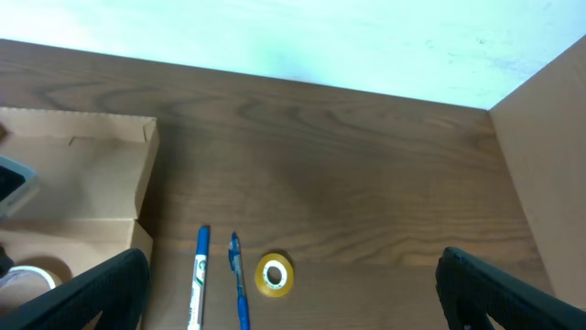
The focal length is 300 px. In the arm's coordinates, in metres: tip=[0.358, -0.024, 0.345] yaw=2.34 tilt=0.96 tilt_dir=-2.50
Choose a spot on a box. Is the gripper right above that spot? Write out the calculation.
Box: pixel (88, 151)
Going straight down, the gripper lands at: (244, 317)
Gap right in the picture ≈ -0.224 m
Gap up in the picture ≈ 0.189 m
Picture right, in the arm's axes = (cos(yaw), sin(yaw)) = (cos(2.34), sin(2.34)) = (-0.696, 0.718)
Picture up, in the arm's axes = (-sin(yaw), cos(yaw)) = (-0.718, -0.696)
Move = gap right × picture right + gap up × picture up = -0.224 × (-0.696, 0.718) + 0.189 × (-0.718, -0.696) = (0.020, -0.292) m
New position = tip + move = (0.358, -0.024) + (0.020, -0.292) = (0.378, -0.316) m
Length of the move = √(0.020² + (-0.292)²) = 0.293 m
Lined up (within 0.02 m)? 0.293 ≥ 0.02, so no
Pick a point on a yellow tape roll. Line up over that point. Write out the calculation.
Yellow tape roll: pixel (273, 288)
Going straight down, the gripper lands at: (244, 317)
Gap right in the picture ≈ 0.037 m
Gap up in the picture ≈ 0.037 m
Picture right, in the arm's axes = (cos(yaw), sin(yaw)) = (cos(2.34), sin(2.34)) = (-0.696, 0.718)
Picture up, in the arm's axes = (-sin(yaw), cos(yaw)) = (-0.718, -0.696)
Move = gap right × picture right + gap up × picture up = 0.037 × (-0.696, 0.718) + 0.037 × (-0.718, -0.696) = (-0.052, 0.001) m
New position = tip + move = (0.358, -0.024) + (-0.052, 0.001) = (0.306, -0.023) m
Length of the move = √((-0.052)² + 0.001²) = 0.052 m
Lined up before moving (within 0.02 m)? 0.052 ≥ 0.02, so no
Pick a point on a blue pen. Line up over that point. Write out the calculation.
Blue pen: pixel (234, 255)
Going straight down, the gripper lands at: (244, 317)
Gap right in the picture ≈ -0.020 m
Gap up in the picture ≈ 0.080 m
Picture right, in the arm's axes = (cos(yaw), sin(yaw)) = (cos(2.34), sin(2.34)) = (-0.696, 0.718)
Picture up, in the arm's axes = (-sin(yaw), cos(yaw)) = (-0.718, -0.696)
Move = gap right × picture right + gap up × picture up = -0.020 × (-0.696, 0.718) + 0.080 × (-0.718, -0.696) = (-0.044, -0.070) m
New position = tip + move = (0.358, -0.024) + (-0.044, -0.070) = (0.314, -0.094) m
Length of the move = √((-0.044)² + (-0.070)²) = 0.083 m
Lined up before moving (within 0.02 m)? 0.083 ≥ 0.02, so no
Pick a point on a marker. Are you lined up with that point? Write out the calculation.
Marker: pixel (198, 284)
Going straight down, the gripper lands at: (244, 317)
Gap right in the picture ≈ -0.064 m
Gap up in the picture ≈ 0.038 m
Picture right, in the arm's axes = (cos(yaw), sin(yaw)) = (cos(2.34), sin(2.34)) = (-0.696, 0.718)
Picture up, in the arm's axes = (-sin(yaw), cos(yaw)) = (-0.718, -0.696)
Move = gap right × picture right + gap up × picture up = -0.064 × (-0.696, 0.718) + 0.038 × (-0.718, -0.696) = (0.017, -0.072) m
New position = tip + move = (0.358, -0.024) + (0.017, -0.072) = (0.375, -0.096) m
Length of the move = √(0.017² + (-0.072)²) = 0.074 m
Lined up (within 0.02 m)? 0.074 ≥ 0.02, so no
